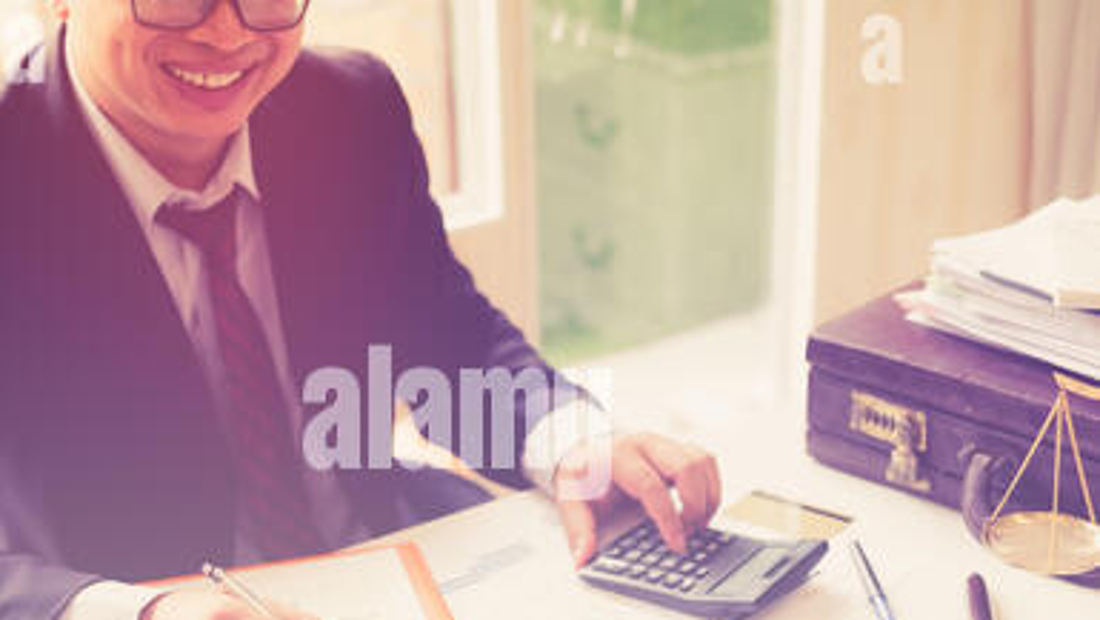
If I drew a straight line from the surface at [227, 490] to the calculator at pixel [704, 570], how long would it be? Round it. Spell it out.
Thirty-eight centimetres
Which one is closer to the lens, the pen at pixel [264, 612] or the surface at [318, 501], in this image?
The pen at pixel [264, 612]
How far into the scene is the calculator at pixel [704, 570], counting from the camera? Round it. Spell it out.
One hundred thirty-three centimetres
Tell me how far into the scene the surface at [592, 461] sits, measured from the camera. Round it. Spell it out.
One hundred forty-six centimetres
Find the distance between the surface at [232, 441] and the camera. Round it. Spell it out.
One hundred fifty-five centimetres
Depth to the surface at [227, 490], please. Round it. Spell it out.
One hundred fifty-three centimetres
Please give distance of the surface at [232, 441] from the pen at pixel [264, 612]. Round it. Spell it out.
Thirty-four centimetres
